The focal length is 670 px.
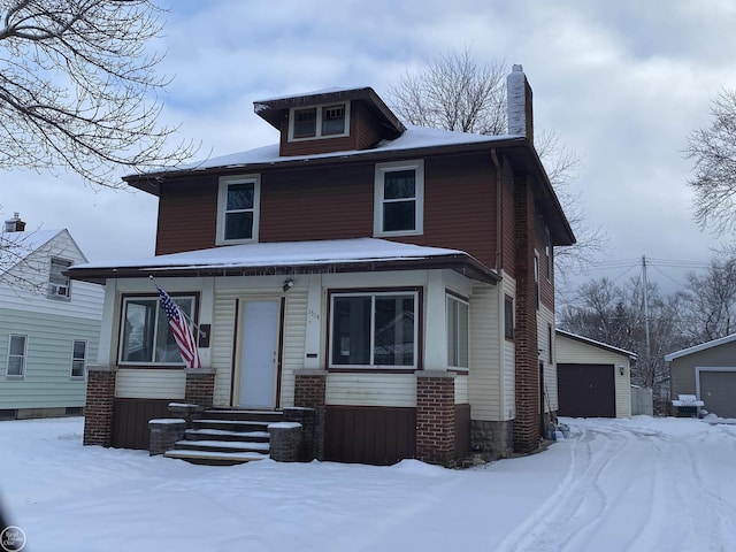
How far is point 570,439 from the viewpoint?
54.4 feet

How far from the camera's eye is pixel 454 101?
29328mm

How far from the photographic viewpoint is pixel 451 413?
10.9m

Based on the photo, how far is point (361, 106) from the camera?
14445 mm

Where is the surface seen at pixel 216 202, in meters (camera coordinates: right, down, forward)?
(-3.36, -1.62, 14.86)

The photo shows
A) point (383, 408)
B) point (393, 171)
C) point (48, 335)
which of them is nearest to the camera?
point (383, 408)

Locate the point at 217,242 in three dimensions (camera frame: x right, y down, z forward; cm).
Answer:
(-330, -75, 1473)

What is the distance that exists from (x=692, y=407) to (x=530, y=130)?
58.1ft

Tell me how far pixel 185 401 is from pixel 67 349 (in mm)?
11386

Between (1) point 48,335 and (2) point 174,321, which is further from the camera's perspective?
(1) point 48,335

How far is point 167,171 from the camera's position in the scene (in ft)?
44.0

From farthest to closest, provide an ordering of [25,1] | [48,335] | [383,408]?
[48,335] > [383,408] > [25,1]

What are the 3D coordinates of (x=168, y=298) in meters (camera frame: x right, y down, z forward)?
(-3.57, 0.40, 11.98)

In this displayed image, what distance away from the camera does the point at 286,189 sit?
14359 millimetres

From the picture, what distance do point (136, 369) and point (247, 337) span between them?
2363 mm

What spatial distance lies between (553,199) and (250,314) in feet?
25.6

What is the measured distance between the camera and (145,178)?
14320 millimetres

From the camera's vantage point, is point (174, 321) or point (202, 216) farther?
point (202, 216)

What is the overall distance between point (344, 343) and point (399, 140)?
4.95 m

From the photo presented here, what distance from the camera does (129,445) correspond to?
12.8m

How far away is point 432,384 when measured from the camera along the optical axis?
35.8 ft

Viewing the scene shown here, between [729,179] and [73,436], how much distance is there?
16832 mm

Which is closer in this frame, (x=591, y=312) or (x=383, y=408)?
(x=383, y=408)
